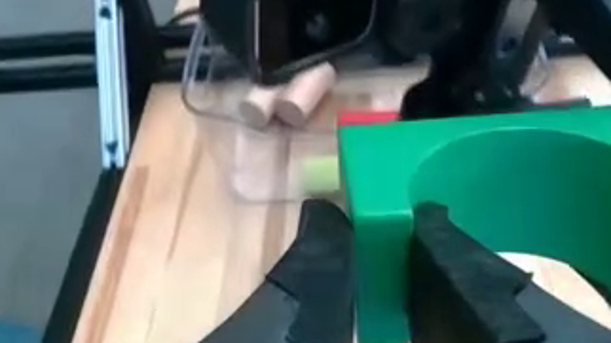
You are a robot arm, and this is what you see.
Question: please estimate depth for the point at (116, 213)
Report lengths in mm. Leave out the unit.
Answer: 501

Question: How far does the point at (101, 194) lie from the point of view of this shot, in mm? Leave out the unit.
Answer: 517

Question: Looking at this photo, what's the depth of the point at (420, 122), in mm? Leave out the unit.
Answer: 114

